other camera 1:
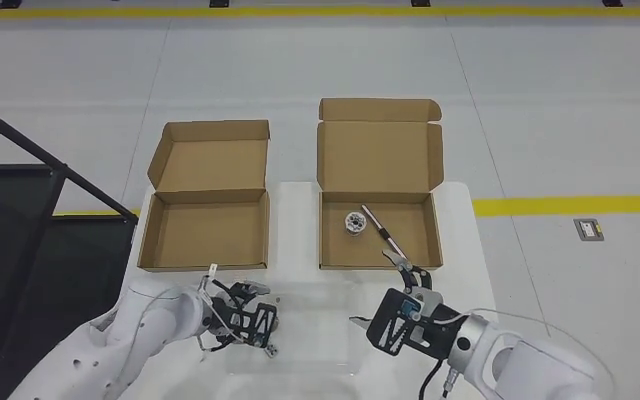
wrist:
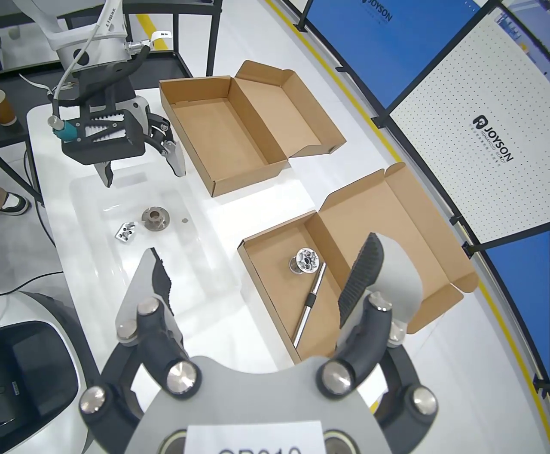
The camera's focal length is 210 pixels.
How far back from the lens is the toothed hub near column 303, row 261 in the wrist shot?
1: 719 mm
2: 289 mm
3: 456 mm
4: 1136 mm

3: 456 mm

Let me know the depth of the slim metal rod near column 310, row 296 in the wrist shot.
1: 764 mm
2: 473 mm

2: 473 mm

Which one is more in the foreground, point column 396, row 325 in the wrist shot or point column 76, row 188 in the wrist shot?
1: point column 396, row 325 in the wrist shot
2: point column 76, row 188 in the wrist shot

1: point column 396, row 325 in the wrist shot

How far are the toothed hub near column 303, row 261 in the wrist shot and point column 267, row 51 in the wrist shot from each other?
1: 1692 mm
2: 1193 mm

1: 1692 mm

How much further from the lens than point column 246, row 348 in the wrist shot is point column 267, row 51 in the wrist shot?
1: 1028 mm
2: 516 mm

1: 1028 mm

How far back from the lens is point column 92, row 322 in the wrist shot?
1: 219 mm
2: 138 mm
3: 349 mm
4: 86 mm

3: 349 mm

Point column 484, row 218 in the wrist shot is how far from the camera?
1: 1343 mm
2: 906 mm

1: 1343 mm

